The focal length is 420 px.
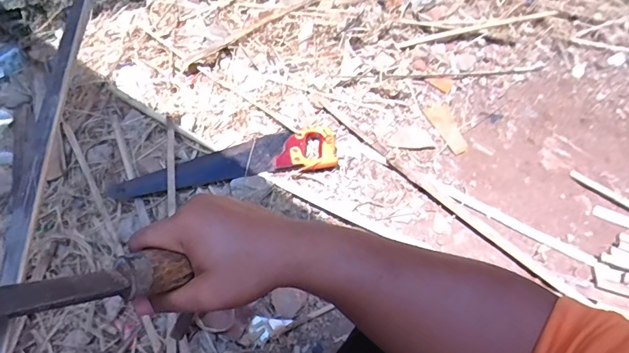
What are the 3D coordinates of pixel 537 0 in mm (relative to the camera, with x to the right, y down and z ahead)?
(798, -633, 1516)

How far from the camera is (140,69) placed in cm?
111.5

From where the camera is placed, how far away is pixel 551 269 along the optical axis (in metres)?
0.874

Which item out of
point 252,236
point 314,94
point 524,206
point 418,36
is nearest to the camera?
point 252,236

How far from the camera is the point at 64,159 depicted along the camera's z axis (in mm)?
929

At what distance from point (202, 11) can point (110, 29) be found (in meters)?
0.265

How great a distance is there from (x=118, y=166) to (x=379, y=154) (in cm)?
59.6

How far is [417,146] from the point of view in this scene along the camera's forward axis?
42.02 inches

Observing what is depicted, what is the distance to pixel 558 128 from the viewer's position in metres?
1.142

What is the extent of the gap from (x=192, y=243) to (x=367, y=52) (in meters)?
0.985

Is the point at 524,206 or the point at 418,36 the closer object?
the point at 524,206

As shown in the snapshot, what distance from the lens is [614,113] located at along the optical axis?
4.108 feet

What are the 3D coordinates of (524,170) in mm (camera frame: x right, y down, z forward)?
(513, -15, 1034)

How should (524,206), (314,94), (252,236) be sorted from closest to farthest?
(252,236) → (524,206) → (314,94)

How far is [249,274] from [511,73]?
1.238m

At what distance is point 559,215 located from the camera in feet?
3.209

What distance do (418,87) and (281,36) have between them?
0.415 metres

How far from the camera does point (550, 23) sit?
1480 millimetres

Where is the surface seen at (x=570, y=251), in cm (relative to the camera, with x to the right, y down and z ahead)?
(55.2, 16.2, 91.0)

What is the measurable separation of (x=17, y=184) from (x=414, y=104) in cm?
95.4

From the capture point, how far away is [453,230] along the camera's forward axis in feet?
3.048

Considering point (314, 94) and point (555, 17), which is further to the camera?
point (555, 17)

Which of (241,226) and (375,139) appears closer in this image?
(241,226)
